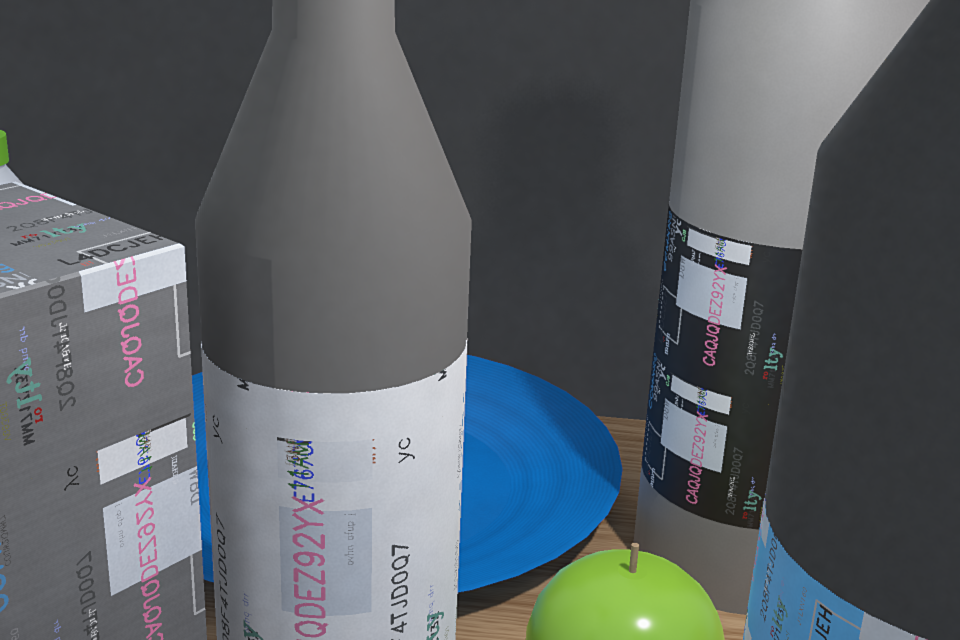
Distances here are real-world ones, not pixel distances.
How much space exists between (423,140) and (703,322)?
0.564ft

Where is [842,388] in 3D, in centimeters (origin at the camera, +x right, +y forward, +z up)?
(6.6, 22.0, -1.3)

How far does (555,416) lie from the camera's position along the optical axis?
0.60m

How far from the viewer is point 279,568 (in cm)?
33.5

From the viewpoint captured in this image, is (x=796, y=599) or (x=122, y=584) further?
(x=122, y=584)

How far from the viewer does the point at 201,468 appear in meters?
0.56

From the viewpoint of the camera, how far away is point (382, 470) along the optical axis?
32.5 centimetres

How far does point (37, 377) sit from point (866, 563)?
176 mm

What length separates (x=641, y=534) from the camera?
0.51 meters

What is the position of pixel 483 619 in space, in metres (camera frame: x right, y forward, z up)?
(0.001, 0.471, -0.118)

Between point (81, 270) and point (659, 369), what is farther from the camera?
point (659, 369)

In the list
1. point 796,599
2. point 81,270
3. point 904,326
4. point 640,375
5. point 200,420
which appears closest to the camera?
point 904,326

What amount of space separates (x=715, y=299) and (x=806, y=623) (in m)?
0.21

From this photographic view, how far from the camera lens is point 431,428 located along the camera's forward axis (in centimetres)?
33.1

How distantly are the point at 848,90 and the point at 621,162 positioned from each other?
1.713 feet

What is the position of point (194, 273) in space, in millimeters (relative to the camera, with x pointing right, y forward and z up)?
(-237, 996, 39)

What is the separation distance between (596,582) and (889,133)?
221 millimetres

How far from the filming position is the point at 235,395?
1.055 feet

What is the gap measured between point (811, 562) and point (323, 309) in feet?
0.44

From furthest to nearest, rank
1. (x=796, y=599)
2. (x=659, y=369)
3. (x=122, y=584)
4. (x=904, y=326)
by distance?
(x=659, y=369), (x=122, y=584), (x=796, y=599), (x=904, y=326)

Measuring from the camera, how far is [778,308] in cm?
43.0

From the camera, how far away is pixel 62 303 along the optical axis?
0.861 feet

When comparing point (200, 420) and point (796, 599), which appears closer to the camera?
point (796, 599)
